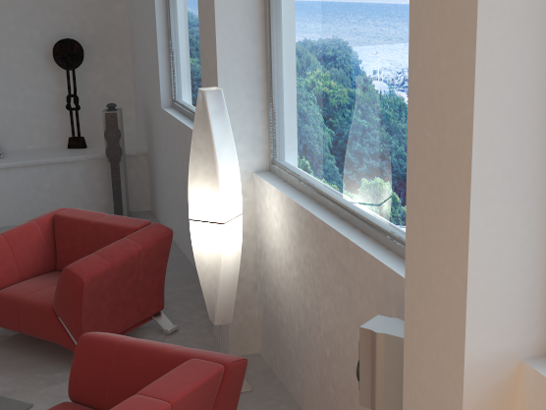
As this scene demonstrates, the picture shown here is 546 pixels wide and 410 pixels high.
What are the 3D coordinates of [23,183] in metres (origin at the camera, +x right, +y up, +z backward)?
(-2.49, 0.22, -8.54)

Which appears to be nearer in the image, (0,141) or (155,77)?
(155,77)

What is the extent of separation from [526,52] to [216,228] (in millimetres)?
2600

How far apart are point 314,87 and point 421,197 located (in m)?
1.82

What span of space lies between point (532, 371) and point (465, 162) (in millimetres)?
691

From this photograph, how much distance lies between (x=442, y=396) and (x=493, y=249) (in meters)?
0.55

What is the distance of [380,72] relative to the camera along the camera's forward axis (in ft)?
12.4

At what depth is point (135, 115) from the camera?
9.35 meters

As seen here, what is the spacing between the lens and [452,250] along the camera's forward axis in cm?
270

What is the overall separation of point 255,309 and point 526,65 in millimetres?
3334

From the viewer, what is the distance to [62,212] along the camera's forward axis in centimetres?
629

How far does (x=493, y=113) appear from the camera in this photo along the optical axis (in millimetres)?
2516

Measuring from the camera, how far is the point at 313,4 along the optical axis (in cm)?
444

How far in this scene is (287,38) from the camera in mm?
4870

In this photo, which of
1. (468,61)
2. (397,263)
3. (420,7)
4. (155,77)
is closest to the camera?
(468,61)

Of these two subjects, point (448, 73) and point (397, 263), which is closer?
point (448, 73)

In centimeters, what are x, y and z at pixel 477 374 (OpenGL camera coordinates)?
(63, -52, -273)

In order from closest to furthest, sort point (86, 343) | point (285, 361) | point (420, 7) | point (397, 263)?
point (420, 7)
point (397, 263)
point (86, 343)
point (285, 361)

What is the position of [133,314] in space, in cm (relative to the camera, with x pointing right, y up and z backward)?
(-93, -73, -574)

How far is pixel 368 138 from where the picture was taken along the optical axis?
399cm

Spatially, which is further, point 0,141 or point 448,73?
point 0,141

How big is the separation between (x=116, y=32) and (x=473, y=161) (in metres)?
7.10

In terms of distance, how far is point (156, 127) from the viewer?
27.0ft
